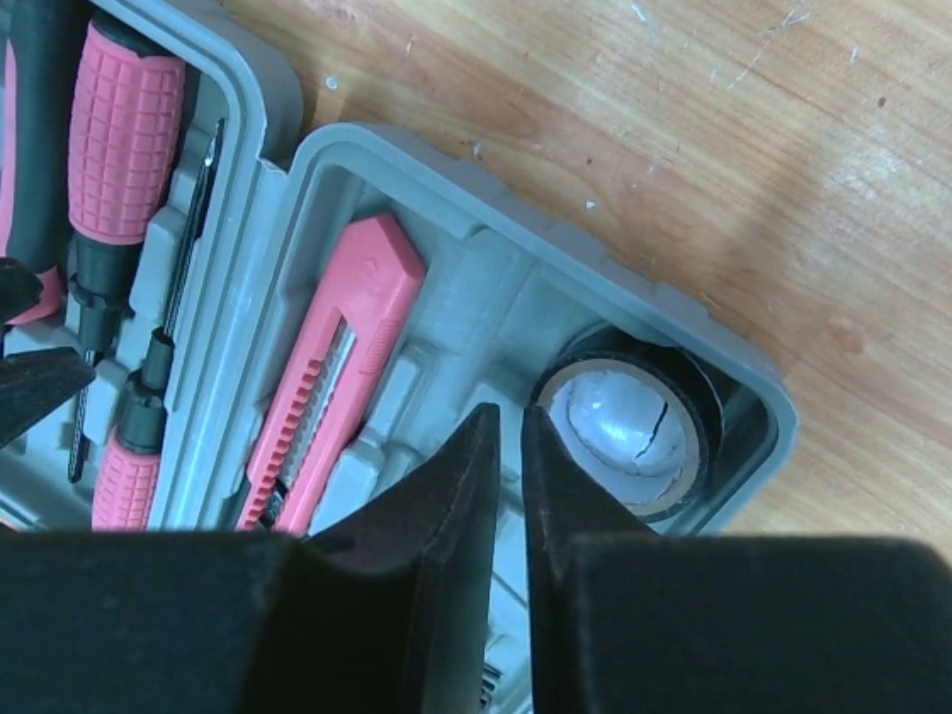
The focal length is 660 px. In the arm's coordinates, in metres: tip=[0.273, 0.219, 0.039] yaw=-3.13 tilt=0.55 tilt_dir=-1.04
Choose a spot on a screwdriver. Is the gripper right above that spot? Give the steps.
Screwdriver: at (130, 84)
Going straight down, the gripper lands at: (530, 393)
Gap right in the picture ~ -0.090 m
Gap up in the picture ~ 0.071 m
Picture right, in the arm's axes = (cos(yaw), sin(yaw)) = (cos(-3.13), sin(-3.13)) = (-1.000, -0.012)
Picture up, in the arm's axes = (-sin(yaw), cos(yaw)) = (0.012, -1.000)
Move = gap right * picture right + gap up * picture up = -0.090 * (-1.000, -0.012) + 0.071 * (0.012, -1.000) = (0.091, -0.070) m
Target = tip + move = (0.273, 0.219) + (0.091, -0.070) = (0.364, 0.149) m
Distance to move = sqrt(0.091**2 + (-0.070)**2) = 0.115 m
Lined up (within 0.02 m)? 0.115 >= 0.02, so no
